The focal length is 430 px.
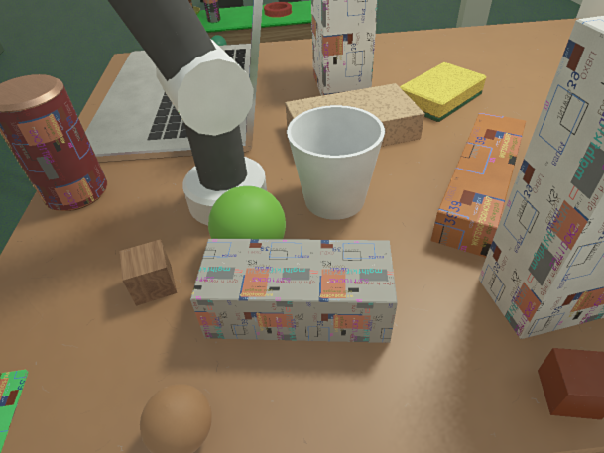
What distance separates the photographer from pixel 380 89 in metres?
0.54

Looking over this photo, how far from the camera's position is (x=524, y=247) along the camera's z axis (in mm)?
293

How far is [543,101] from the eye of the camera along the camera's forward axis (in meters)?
0.57

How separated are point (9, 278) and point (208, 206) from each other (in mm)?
188

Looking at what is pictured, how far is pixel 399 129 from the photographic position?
49.8cm

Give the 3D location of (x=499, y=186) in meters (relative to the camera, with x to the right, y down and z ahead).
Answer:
(0.180, -0.036, 0.389)

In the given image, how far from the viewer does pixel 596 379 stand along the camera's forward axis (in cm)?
26.3

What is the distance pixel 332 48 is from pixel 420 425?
44.0cm

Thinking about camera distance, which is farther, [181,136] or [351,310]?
[181,136]

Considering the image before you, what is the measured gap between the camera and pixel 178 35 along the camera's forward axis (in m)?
0.30

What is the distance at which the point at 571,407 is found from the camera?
10.58 inches

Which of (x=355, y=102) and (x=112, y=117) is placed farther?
(x=112, y=117)

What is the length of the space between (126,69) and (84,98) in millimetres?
1879

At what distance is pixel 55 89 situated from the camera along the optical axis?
0.38 m

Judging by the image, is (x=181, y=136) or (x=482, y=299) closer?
(x=482, y=299)

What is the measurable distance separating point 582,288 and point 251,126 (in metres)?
0.35

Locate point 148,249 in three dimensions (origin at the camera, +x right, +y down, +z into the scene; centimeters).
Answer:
(-12.8, 1.9, 35.7)
